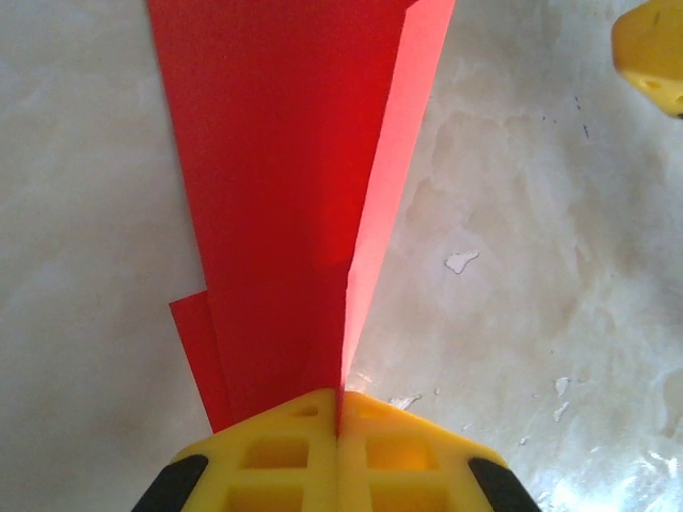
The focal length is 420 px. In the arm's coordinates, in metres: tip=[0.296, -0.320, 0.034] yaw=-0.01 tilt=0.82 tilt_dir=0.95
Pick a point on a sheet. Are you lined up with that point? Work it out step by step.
Sheet: pixel (267, 192)
Spot straight below the gripper: (298, 401)
Error right in the image ≈ -0.012 m
Error up in the image ≈ 0.054 m
Image right, in the arm's axes = (cos(yaw), sin(yaw)) = (cos(-0.01), sin(-0.01)) = (1.000, -0.010)
Image up, in the arm's axes = (-sin(yaw), cos(yaw)) = (0.010, 1.000)
Move = error right * image right + error up * image up = -0.012 * (1.000, -0.010) + 0.054 * (0.010, 1.000) = (-0.011, 0.054) m
New position = tip + move = (0.296, -0.320) + (-0.011, 0.054) = (0.285, -0.266) m
Length of the move = sqrt((-0.011)^2 + 0.054^2) = 0.055 m
Lined up (within 0.02 m)? 0.055 >= 0.02, so no
